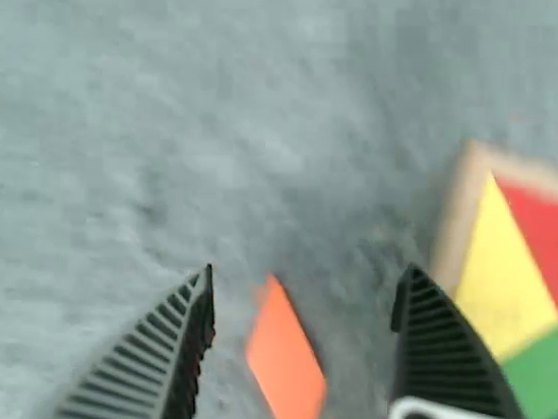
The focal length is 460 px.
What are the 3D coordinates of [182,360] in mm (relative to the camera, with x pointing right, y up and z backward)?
(-20, -31, -94)

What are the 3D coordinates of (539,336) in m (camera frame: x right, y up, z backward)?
(0.103, -0.050, -0.188)

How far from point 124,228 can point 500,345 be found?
154 mm

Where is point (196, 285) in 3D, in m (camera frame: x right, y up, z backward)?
(-0.021, -0.019, -0.114)

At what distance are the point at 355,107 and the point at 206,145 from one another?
6.0 centimetres

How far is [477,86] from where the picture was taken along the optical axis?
0.620 ft

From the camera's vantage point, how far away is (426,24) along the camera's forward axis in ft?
0.617

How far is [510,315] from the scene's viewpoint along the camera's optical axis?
18.5 cm

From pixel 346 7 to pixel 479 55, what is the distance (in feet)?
0.183

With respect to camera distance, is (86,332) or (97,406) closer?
(97,406)

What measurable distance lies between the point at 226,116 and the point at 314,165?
0.129 ft

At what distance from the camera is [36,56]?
6.77 inches

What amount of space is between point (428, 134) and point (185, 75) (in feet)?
0.323

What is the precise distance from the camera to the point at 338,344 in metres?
0.188

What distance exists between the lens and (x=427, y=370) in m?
0.090

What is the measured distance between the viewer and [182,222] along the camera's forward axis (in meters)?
0.176

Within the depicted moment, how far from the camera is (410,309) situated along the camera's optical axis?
0.108 m

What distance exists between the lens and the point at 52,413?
7.7cm

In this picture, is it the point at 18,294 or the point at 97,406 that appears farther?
the point at 18,294

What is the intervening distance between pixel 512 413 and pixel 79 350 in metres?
0.149

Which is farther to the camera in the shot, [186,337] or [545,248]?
[545,248]
